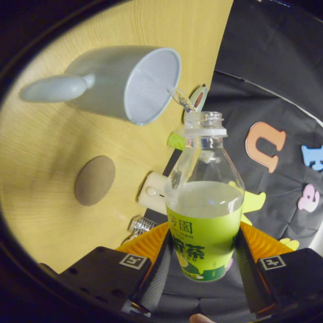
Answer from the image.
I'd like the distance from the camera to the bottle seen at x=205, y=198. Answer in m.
Roughly 0.084 meters.
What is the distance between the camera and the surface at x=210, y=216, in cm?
I'd estimate 8.1 centimeters.
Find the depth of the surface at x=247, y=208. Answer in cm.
It's about 67.6 centimeters away.
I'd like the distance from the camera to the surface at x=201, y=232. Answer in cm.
Roughly 8.5 centimeters.
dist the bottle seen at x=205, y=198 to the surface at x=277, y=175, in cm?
roughly 91.2 centimeters
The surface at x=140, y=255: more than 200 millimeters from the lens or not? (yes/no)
no
